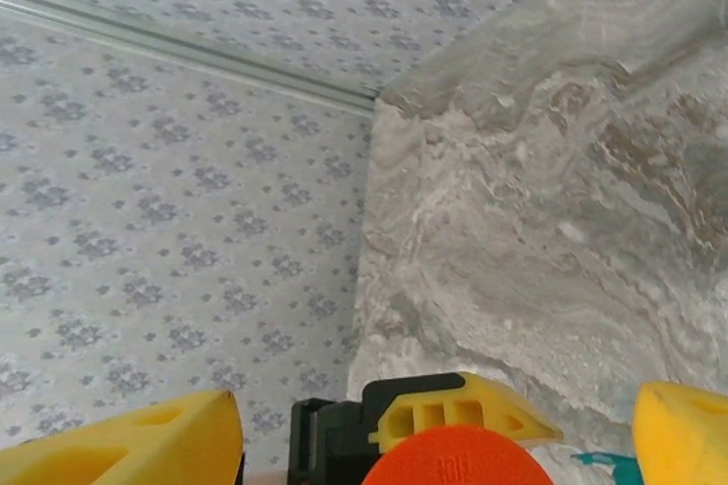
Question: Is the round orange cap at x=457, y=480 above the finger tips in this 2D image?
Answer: no

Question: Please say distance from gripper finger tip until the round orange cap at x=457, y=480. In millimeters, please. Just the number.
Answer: 35

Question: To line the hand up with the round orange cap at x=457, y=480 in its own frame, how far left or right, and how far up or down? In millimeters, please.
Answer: right by 5, down by 32

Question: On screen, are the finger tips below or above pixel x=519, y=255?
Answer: below

